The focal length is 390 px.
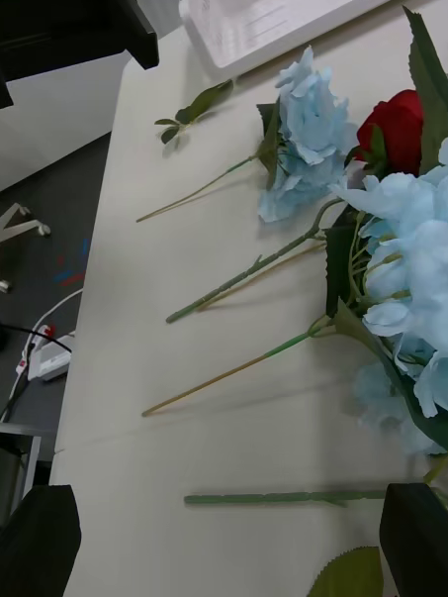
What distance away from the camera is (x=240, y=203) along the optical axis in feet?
1.47

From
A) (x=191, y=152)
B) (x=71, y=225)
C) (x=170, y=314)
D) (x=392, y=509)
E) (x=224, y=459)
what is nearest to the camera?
(x=392, y=509)

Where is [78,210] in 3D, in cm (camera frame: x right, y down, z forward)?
(-83.1, -50.3, 221.5)

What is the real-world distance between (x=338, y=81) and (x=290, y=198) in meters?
0.21

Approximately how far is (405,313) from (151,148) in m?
0.53

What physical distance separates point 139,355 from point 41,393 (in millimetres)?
1354

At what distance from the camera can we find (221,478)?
0.29m

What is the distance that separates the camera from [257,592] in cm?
24.2

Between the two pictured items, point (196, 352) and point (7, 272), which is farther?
point (7, 272)

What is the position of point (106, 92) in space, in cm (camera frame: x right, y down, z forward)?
(-70.5, -123.3, 231.9)

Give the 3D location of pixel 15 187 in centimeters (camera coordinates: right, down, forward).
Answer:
(-153.5, -81.5, 283.4)

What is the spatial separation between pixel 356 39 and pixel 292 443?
1.746ft

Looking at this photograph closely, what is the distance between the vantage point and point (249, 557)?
254 mm

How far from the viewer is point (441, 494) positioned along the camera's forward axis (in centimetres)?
22.3

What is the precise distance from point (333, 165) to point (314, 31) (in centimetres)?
28.3

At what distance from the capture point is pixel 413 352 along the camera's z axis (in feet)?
0.66

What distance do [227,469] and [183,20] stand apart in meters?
0.58

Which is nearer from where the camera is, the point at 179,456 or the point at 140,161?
the point at 179,456

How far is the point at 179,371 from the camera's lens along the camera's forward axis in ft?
1.18

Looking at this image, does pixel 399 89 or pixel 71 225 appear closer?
pixel 399 89

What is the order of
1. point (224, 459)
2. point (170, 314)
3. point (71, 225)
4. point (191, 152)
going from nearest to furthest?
point (224, 459) → point (170, 314) → point (191, 152) → point (71, 225)

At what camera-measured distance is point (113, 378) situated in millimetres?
393

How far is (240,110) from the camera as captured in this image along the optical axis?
559 millimetres
